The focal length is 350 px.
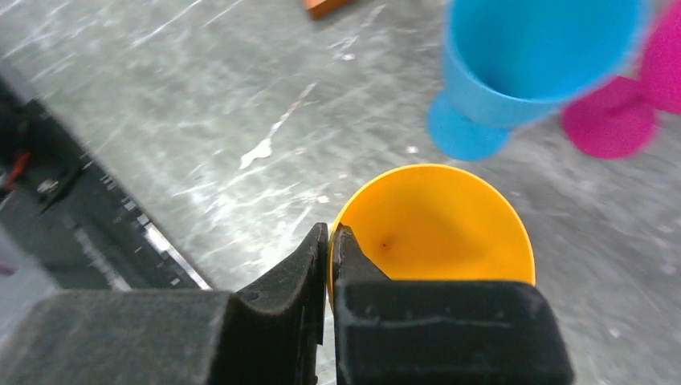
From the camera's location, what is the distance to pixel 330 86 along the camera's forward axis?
1.114 feet

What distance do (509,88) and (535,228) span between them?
0.401ft

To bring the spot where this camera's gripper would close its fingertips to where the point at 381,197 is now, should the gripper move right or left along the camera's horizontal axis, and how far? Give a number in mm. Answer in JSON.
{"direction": "right", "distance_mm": 21}

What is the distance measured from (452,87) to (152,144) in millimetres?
318

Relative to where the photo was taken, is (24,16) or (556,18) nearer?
(556,18)

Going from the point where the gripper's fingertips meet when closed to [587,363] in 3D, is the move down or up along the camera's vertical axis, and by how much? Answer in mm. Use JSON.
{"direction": "down", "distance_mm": 121}

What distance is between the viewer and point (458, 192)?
0.149 meters

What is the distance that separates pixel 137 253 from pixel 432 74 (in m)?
0.343

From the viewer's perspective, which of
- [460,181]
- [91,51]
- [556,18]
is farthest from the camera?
[91,51]

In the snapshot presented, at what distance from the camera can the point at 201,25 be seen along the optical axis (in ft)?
1.219

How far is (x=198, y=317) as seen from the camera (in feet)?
0.106

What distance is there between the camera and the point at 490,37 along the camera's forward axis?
22.0cm

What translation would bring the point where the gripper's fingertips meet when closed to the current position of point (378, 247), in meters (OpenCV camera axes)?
(0.024, 0.013, 0.047)

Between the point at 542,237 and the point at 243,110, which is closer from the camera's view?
the point at 542,237

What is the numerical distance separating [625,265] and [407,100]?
228 millimetres

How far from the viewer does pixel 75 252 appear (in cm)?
36.3

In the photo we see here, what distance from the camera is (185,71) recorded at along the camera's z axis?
369mm

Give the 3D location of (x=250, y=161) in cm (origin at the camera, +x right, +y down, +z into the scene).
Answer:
(-9.5, -2.9, 34.5)

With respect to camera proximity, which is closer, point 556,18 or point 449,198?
point 449,198

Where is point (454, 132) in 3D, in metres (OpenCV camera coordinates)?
(0.097, -0.052, 0.312)

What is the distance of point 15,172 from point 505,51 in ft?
1.629

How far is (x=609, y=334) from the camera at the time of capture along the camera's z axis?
27.7 centimetres

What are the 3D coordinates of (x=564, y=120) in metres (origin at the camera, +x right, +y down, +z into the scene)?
(0.189, -0.061, 0.300)

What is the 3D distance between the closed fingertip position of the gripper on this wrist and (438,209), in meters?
0.053

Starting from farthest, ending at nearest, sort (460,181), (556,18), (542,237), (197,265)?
(197,265) → (542,237) → (556,18) → (460,181)

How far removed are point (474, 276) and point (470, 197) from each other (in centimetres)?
4.3

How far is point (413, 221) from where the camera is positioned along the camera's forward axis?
18.0cm
